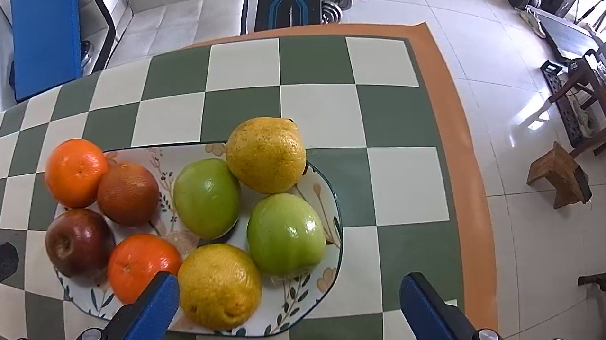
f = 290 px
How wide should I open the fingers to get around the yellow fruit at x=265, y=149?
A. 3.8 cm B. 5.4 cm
B.
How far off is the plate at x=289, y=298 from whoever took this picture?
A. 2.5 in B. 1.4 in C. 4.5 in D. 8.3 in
D.
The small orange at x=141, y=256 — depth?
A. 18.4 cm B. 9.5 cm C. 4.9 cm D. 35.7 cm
A.
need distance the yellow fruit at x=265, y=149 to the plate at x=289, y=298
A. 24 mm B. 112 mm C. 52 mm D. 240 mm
B.
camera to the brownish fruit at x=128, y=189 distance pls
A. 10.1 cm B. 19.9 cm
B.
